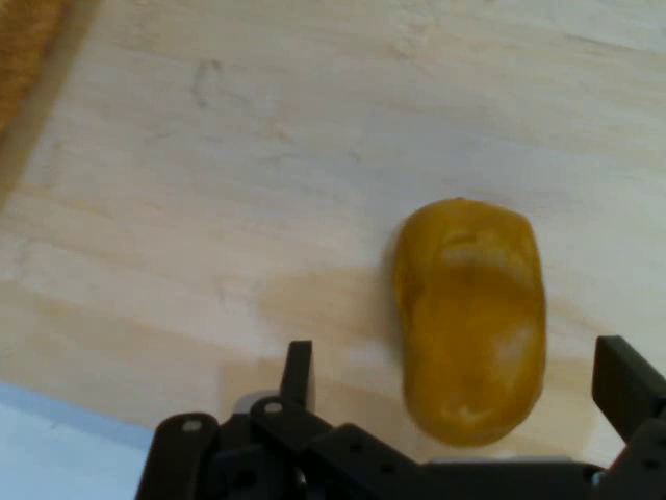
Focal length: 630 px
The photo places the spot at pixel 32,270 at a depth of 11.4 inches.
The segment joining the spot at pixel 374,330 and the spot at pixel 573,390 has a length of 3.3 inches.
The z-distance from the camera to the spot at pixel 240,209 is 11.0 inches.
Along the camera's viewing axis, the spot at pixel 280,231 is 10.9 inches out.
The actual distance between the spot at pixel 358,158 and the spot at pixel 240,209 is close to 2.2 inches.
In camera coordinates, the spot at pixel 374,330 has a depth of 10.5 inches.
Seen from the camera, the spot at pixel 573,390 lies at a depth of 10.0 inches.
